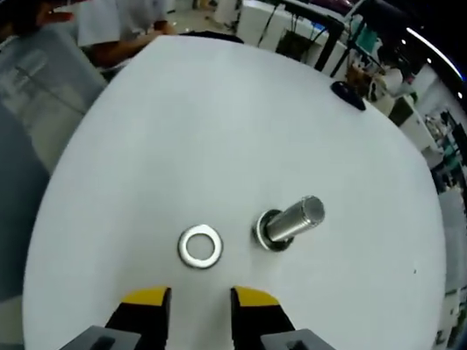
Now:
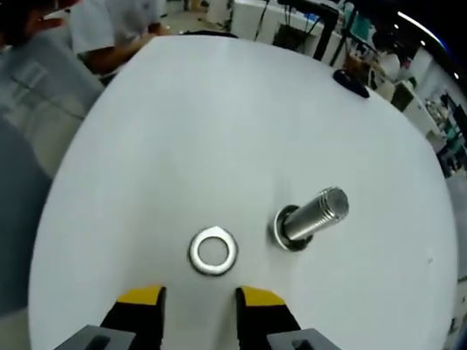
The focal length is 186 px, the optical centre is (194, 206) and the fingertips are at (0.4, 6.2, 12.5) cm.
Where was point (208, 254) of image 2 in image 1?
[195, 249]
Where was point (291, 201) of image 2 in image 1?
[275, 205]
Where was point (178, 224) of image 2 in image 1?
[169, 220]
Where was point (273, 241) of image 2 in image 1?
[256, 241]
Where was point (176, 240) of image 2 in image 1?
[165, 236]
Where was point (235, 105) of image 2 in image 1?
[232, 110]
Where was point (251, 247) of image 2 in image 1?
[235, 245]
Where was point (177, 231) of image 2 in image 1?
[168, 227]
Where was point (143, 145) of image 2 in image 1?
[141, 144]
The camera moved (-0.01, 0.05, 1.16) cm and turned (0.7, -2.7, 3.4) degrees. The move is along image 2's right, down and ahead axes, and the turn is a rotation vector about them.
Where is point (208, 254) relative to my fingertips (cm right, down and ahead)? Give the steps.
Match in image 1: (195, 249)
Lens distortion: small
Without the rotation = (195, 249) rotated by (-0.7, 2.7, -3.4) degrees = (206, 251)
Parallax in y = 251 - 254 = -3 px, too small to triangulate
Depth by eye ~ 13.1 cm
Right of the camera = (x - centre x) * depth / focal length = (208 - 194) * 13.1 / 186 = 1.0 cm
Down from the camera = (y - centre y) * depth / focal length = (254 - 206) * 13.1 / 186 = 3.4 cm
From the fingertips = (right, down, depth) - fingertips = (1.0, 3.4, 13.1) - (0.4, 6.2, 12.5) = (0.6, -2.8, 0.6) cm
Is that point where the fingertips would close? no
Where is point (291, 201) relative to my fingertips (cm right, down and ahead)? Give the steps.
Match in image 1: (275, 205)
Lens distortion: too large to triangulate
Depth by eye ~ 14.4 cm
Right of the camera ~ 8.3 cm
Down from the camera ~ -0.5 cm
From the fingertips = (right, down, depth) - fingertips = (8.3, -0.5, 14.4) - (0.4, 6.2, 12.5) = (7.9, -6.7, 1.9) cm
Is that point where the fingertips would close? no
